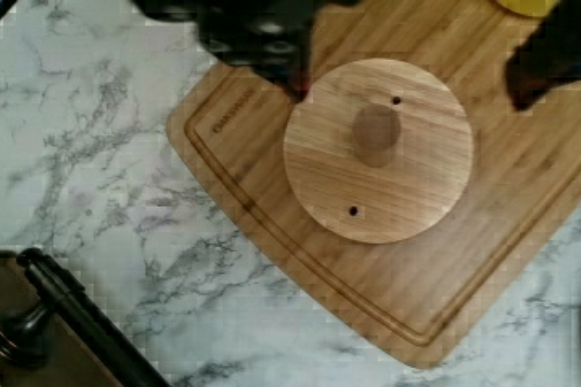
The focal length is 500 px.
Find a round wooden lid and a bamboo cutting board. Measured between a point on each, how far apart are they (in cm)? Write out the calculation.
Round wooden lid: at (378, 149), depth ≈ 30.9 cm
Bamboo cutting board: at (410, 289), depth ≈ 38.4 cm
Difference in the image plane ≈ 10.8 cm
Depth difference = 38.4 − 30.9 = 7.5 cm
Straight-line distance = √(difference in the image plane² + depth difference²) = √(10.8² + 7.5²) = 13.1 cm
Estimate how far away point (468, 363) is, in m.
0.389
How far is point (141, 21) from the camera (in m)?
0.464
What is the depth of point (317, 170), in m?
0.380
